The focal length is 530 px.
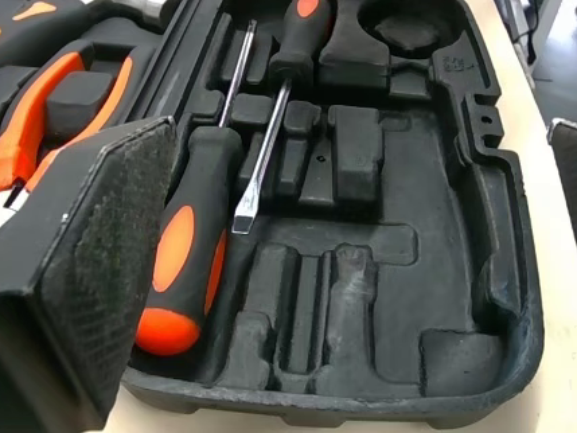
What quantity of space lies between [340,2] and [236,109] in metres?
0.104

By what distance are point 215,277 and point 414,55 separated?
0.546 feet

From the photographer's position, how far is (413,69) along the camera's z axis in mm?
261

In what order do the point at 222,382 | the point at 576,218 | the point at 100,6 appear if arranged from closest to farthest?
the point at 576,218 → the point at 222,382 → the point at 100,6

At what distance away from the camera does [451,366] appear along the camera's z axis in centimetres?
17.0

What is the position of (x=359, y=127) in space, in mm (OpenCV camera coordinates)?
(31, -39, 224)

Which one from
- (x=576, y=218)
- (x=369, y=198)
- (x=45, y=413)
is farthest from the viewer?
(x=369, y=198)

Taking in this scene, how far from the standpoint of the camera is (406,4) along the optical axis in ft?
0.956

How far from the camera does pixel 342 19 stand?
0.894 feet

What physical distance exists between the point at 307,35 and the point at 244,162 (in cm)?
7.7

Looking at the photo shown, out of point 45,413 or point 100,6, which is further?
point 100,6

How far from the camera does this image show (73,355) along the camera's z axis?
6.6cm

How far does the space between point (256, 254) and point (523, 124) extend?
191mm

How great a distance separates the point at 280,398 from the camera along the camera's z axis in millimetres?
150

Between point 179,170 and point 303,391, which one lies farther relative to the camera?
point 179,170

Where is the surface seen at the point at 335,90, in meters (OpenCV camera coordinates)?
(0.023, -0.061, 0.252)

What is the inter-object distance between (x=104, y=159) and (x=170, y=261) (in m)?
0.106

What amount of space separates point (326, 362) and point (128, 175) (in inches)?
4.24

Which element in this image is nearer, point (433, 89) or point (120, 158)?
point (120, 158)

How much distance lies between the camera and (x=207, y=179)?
199 mm

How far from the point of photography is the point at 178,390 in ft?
0.498

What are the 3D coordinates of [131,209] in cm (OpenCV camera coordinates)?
(-2.3, -0.1, 8.0)

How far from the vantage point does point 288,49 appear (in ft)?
0.800
